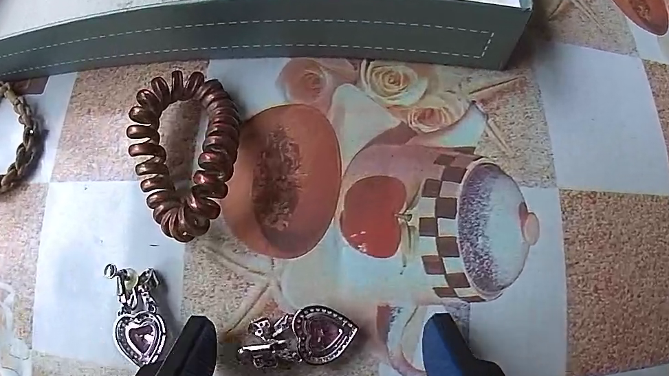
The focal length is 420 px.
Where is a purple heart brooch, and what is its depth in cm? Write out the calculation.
Pixel: (309, 337)
Opposite edges: (246, 337), (359, 334)
Apparent size = √((359 − 246)² + (337 − 334)²) = 113 px
Physical size ≈ 3.5 cm
Depth = focal length × physical size / apparent size = 420 × 3.5 / 113 = 13.0 cm
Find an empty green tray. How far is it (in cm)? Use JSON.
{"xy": [219, 38], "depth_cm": 13.7}
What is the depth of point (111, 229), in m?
0.14
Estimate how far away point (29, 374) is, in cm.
12.7
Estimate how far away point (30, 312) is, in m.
0.13
